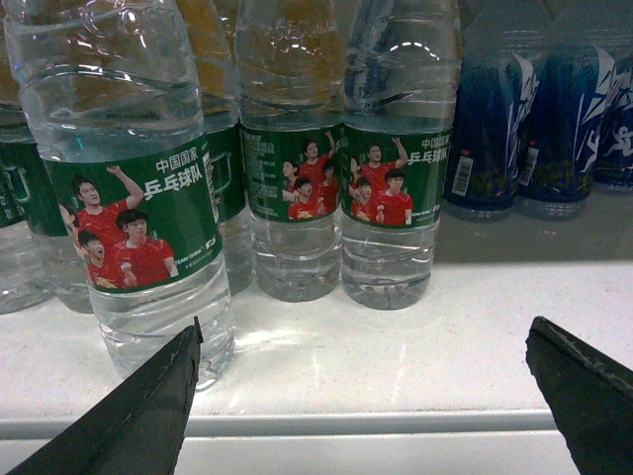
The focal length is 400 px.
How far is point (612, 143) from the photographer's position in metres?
0.388

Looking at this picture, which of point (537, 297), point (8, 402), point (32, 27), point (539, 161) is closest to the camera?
point (32, 27)

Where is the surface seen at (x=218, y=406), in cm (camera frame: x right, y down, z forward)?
(-5.3, 7.9, 19.5)

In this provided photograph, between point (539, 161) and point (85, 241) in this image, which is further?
point (539, 161)

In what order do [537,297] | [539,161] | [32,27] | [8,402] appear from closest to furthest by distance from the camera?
[32,27], [8,402], [537,297], [539,161]

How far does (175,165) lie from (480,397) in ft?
0.601

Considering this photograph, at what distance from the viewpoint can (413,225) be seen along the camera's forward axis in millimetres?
229

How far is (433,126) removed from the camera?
0.671 ft

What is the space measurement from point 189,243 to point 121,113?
56 mm

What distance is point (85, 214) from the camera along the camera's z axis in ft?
0.475

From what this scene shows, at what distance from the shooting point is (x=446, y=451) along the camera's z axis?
182 millimetres

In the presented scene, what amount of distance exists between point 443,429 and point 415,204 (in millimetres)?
118

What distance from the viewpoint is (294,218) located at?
23.6 cm

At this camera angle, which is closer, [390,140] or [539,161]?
[390,140]

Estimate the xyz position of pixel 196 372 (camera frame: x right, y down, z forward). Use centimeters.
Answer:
(-3.3, 3.3, 10.3)

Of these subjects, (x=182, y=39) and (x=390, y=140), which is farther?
(x=390, y=140)

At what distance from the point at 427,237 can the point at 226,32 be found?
0.170 metres

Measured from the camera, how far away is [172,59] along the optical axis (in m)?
0.145

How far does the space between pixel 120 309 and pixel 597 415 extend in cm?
16.5

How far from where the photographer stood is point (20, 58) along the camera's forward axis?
0.437ft

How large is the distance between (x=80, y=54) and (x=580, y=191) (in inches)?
15.34

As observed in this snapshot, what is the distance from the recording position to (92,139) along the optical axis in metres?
0.137

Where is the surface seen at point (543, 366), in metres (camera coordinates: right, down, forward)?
(0.053, 0.028, 0.093)
